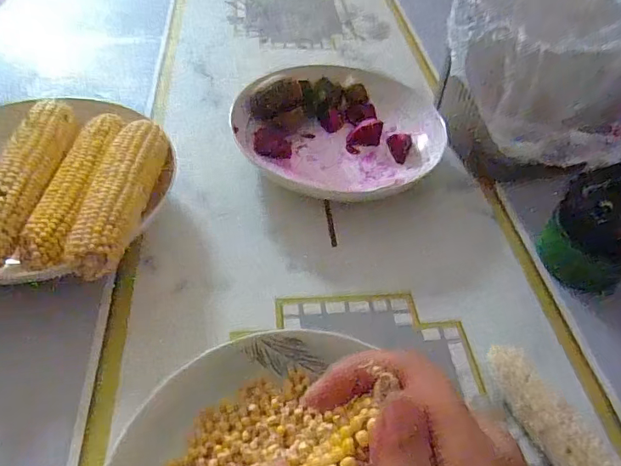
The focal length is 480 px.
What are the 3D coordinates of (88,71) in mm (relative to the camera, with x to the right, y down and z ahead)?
(-257, -187, 555)

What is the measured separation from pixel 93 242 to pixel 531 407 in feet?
0.95

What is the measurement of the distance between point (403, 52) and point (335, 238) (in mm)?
358

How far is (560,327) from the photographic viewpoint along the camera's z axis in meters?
0.37

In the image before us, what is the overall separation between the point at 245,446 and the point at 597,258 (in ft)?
0.99

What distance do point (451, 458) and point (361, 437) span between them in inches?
1.23

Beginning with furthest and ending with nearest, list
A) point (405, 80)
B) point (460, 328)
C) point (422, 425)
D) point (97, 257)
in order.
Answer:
1. point (405, 80)
2. point (460, 328)
3. point (97, 257)
4. point (422, 425)

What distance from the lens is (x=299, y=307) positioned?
36.4cm

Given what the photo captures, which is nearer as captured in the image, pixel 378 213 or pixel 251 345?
pixel 251 345

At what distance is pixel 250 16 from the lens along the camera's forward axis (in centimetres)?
68.3

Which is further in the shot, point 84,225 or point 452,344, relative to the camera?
point 452,344

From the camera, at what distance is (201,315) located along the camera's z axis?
353 millimetres

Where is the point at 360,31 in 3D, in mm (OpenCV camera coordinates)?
(71, -287, 680)

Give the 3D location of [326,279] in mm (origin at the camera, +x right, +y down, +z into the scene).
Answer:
(13, 37, 386)

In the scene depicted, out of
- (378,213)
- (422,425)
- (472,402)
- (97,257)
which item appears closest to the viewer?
(422,425)

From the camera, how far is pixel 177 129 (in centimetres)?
49.9

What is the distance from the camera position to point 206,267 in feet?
1.25

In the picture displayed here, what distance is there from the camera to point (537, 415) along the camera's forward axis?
0.30 metres

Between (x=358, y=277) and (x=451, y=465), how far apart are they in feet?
0.77

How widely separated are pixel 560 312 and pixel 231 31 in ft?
1.74

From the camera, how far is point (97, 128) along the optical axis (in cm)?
41.1

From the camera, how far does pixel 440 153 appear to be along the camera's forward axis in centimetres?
46.3

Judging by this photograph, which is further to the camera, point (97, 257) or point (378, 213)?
point (378, 213)
